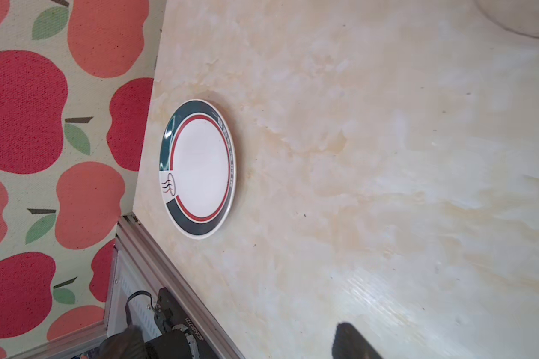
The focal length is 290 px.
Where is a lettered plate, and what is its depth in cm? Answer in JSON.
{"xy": [197, 156], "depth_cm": 42.3}
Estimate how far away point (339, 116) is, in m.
0.26
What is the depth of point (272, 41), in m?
0.32
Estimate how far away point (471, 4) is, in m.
0.19
